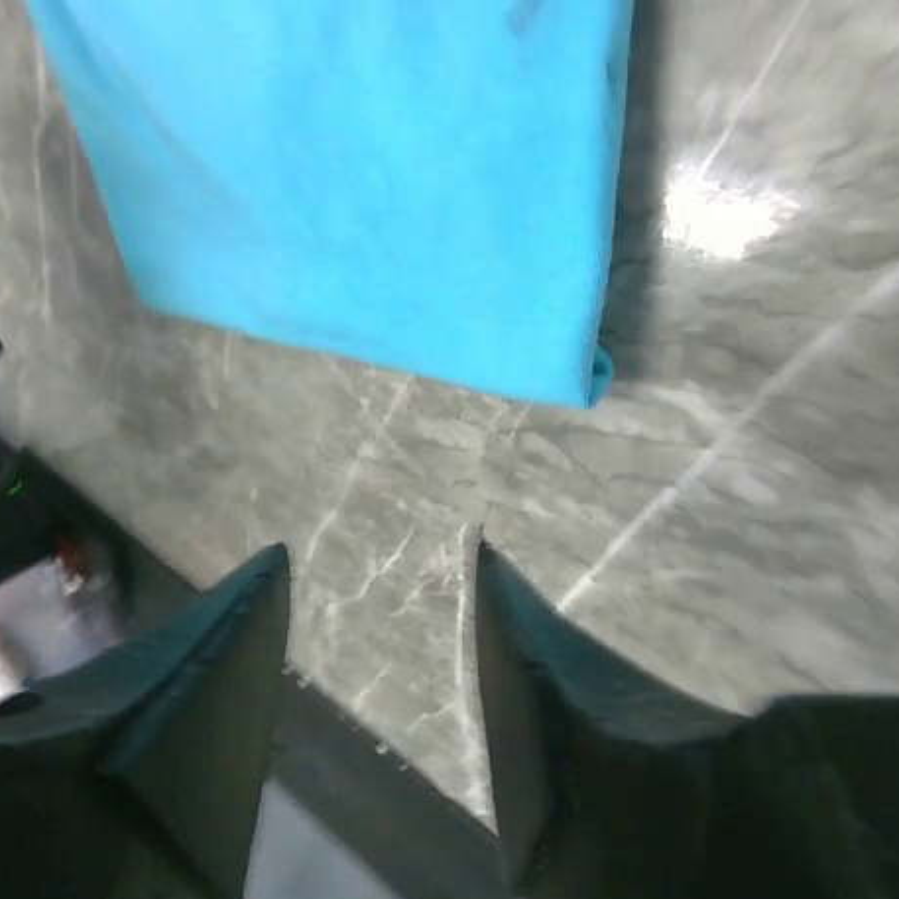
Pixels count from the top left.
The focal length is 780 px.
Sideways move to line up with the teal cloth at x=372, y=181, please. [mm] No need to be exact. Tell me briefly. About 4 mm to the left.
Project the fingertip-to-teal cloth at x=372, y=181 vector onto the approach axis: how long is it? [mm] No need to be exact. Tell me briefly. It's 97 mm.
